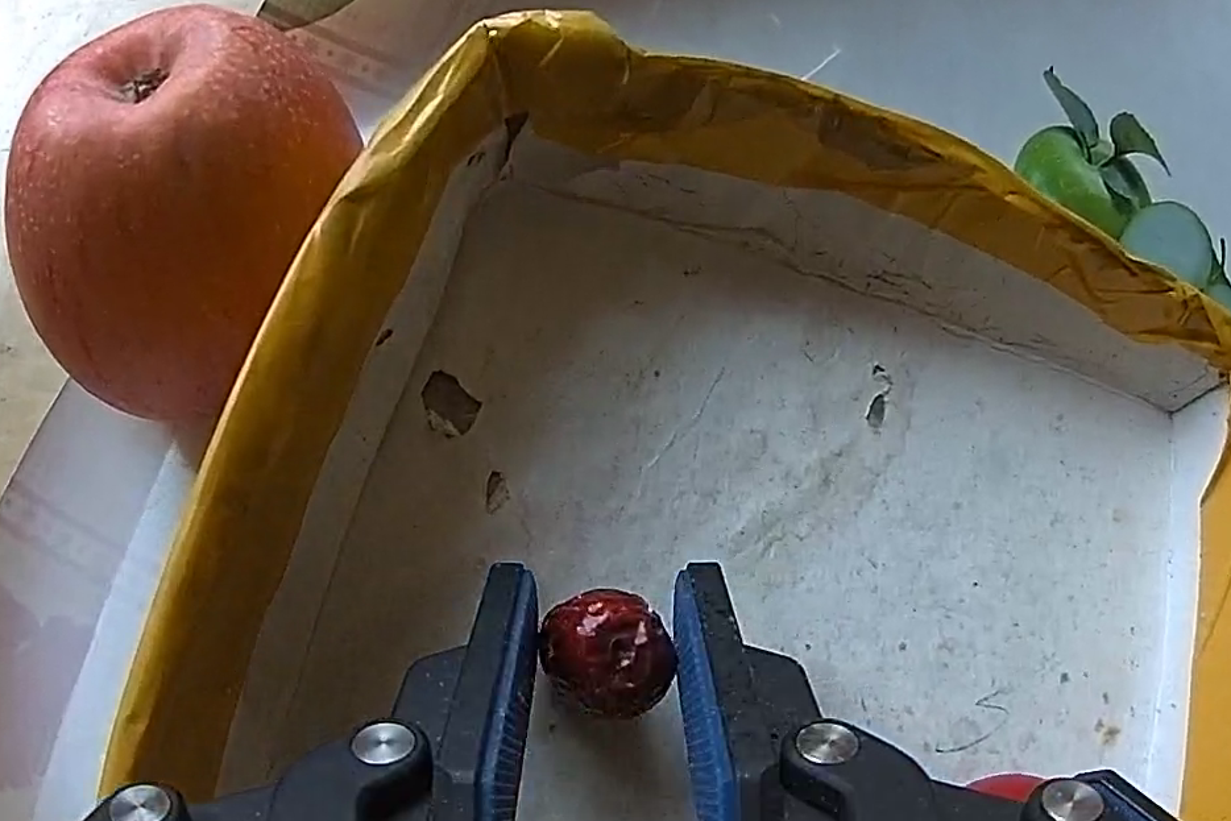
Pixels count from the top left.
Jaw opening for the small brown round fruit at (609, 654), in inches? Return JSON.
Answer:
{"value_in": 0.7}
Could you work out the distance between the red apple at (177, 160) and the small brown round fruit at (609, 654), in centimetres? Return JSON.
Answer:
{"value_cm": 9.4}
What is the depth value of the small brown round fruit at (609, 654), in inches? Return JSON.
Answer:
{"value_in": 4.5}
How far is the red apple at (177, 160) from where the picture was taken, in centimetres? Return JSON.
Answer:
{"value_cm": 10.1}
